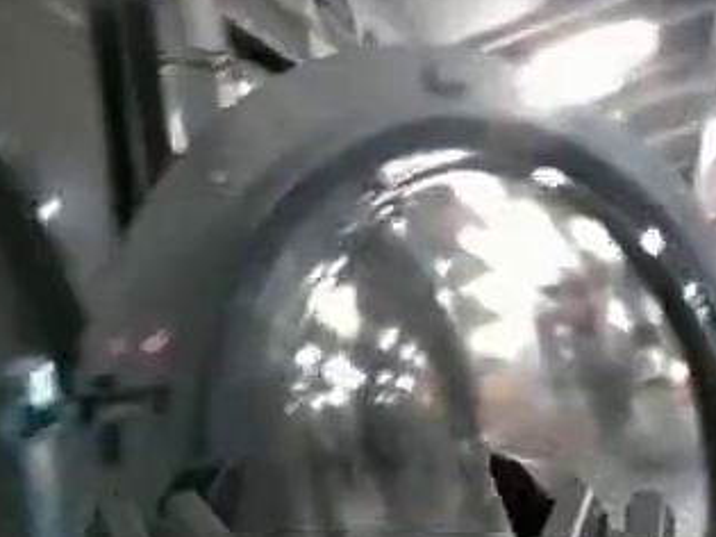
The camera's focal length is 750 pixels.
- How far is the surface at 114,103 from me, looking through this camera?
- around 57.9 centimeters
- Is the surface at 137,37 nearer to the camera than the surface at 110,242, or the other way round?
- the surface at 110,242
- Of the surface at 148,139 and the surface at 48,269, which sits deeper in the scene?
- the surface at 148,139
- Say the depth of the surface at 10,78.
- around 41.1 centimeters
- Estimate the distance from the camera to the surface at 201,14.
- around 60.4 centimeters
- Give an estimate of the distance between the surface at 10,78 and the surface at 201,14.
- around 22.6 centimeters
